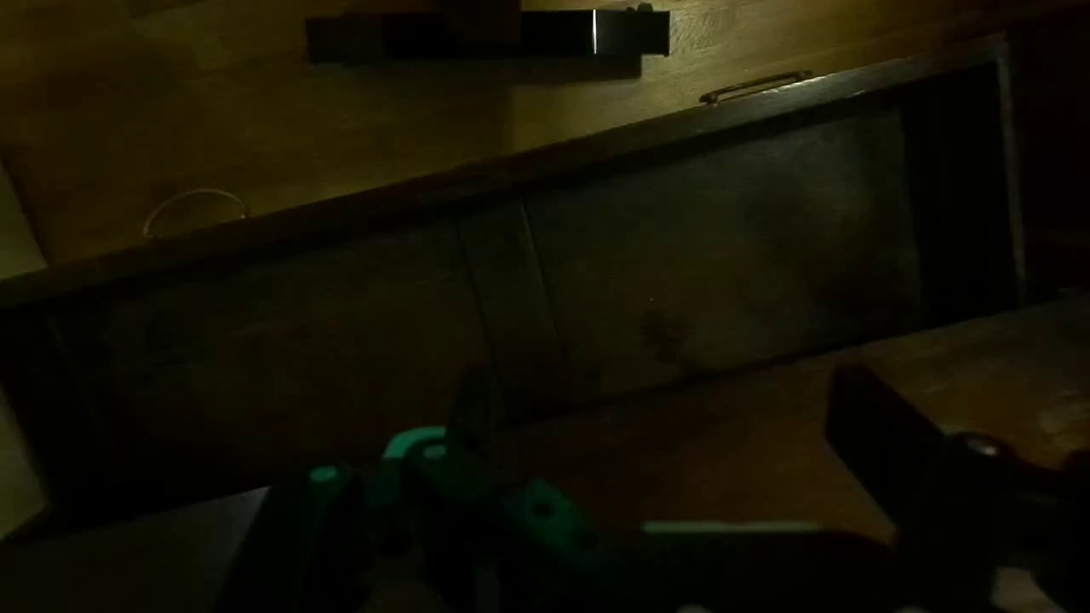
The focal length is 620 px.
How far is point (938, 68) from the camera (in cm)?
52.6
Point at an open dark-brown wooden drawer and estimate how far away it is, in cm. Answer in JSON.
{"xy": [724, 234], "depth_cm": 61.7}
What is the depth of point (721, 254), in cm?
62.2
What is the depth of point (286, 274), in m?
0.592
